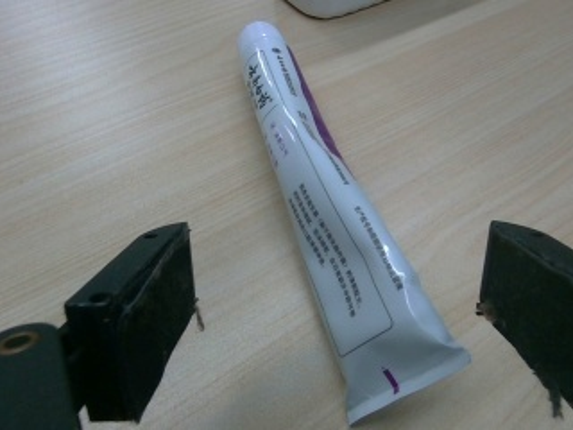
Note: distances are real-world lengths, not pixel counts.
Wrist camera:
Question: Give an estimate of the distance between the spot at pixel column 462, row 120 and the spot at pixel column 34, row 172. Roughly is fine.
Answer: 22 centimeters.

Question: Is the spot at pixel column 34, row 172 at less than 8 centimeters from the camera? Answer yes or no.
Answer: No.

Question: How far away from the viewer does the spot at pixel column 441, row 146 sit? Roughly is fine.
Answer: 19 centimeters.

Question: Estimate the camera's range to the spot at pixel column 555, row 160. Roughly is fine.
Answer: 19 centimeters.

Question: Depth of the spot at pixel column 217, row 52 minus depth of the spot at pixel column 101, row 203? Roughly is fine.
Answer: 7 centimeters.

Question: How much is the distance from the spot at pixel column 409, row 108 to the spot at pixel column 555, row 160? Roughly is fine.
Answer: 8 centimeters.

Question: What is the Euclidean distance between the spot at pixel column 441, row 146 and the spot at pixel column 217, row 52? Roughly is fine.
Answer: 15 centimeters.

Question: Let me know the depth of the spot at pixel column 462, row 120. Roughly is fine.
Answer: 21 centimeters.

